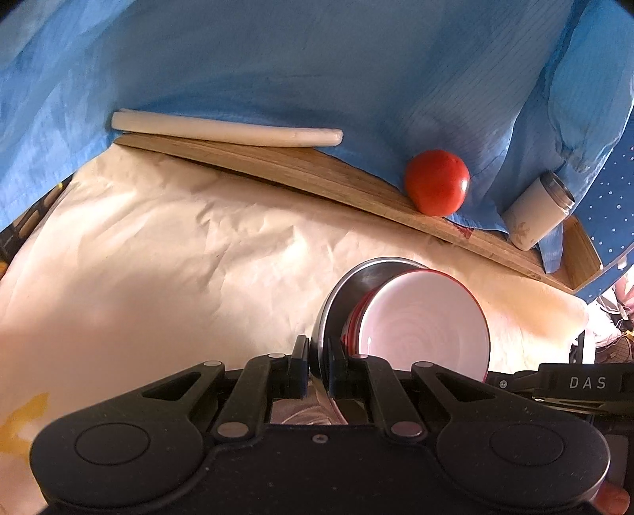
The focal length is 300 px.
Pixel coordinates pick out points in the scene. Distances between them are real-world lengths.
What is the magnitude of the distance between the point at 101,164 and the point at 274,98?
0.633ft

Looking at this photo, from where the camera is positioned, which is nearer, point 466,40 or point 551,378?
point 551,378

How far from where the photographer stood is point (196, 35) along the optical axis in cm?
17.5

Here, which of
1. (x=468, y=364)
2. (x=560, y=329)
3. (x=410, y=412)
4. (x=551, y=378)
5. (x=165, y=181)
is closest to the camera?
(x=410, y=412)

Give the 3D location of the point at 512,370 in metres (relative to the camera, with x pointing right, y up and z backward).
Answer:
(0.250, -0.122, -0.315)

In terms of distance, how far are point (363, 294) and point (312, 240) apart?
0.163 metres

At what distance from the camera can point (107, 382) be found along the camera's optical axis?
0.163 metres

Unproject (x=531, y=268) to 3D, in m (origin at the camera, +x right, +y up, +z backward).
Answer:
(0.299, 0.012, -0.345)

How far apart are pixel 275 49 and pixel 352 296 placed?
0.231 m

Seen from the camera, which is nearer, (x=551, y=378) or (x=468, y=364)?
(x=551, y=378)

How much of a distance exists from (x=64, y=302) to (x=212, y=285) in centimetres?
13.6

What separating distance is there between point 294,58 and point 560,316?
1.642 feet

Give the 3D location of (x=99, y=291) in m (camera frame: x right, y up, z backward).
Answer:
(-0.182, -0.012, -0.197)

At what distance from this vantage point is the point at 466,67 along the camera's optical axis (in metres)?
0.201

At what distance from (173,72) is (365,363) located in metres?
0.280

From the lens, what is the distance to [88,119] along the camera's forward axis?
17.8 cm

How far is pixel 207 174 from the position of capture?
0.982 ft

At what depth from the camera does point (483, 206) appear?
1.146 feet

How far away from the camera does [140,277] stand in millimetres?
220

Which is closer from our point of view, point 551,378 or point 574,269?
point 551,378

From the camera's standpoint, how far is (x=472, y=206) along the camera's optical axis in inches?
13.60

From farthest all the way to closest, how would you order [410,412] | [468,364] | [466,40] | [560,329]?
1. [560,329]
2. [466,40]
3. [468,364]
4. [410,412]

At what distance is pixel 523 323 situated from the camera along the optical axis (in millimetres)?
372
